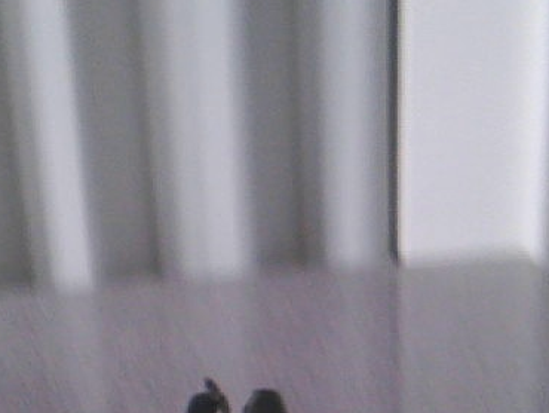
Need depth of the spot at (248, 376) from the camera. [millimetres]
Approx. 443 millimetres
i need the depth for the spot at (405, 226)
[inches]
Approx. 27.2 inches
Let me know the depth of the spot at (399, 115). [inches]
Approx. 26.5 inches
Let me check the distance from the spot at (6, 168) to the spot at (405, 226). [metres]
Approx. 0.377 metres
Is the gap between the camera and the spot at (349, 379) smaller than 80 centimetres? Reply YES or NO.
YES
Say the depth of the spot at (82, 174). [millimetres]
Approx. 652 millimetres
